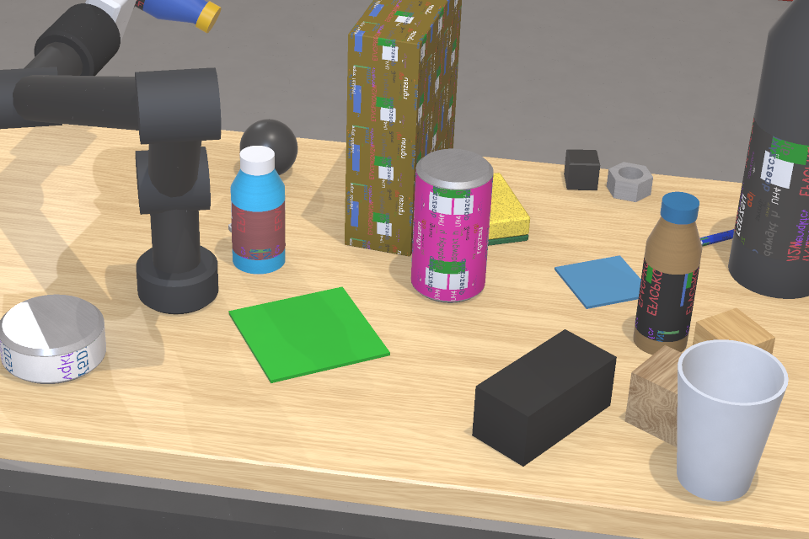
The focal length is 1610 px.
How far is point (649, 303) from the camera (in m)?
1.335
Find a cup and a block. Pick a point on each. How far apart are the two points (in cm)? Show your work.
Cup: pixel (722, 427), depth: about 115.5 cm
Block: pixel (543, 397), depth: about 122.3 cm
Offset in the image plane: about 12.4 cm
Depth offset = 122.3 - 115.5 = 6.8 cm
Distance = sqrt(offset in the image plane^2 + depth offset^2) = sqrt(12.4^2 + 6.8^2) = 14.1 cm
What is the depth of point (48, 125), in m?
1.445
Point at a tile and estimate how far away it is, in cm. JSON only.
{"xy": [601, 281], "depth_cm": 144.3}
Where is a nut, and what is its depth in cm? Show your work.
Pixel: (629, 182)
Edges: (608, 178), (652, 185)
Apparent size = sqrt((652 - 608)^2 + (185 - 178)^2) = 45 px
Physical size: about 4.3 cm
Depth = focal length * physical size / apparent size = 1610 * 4.3 / 45 = 153.8 cm
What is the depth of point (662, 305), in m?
1.328
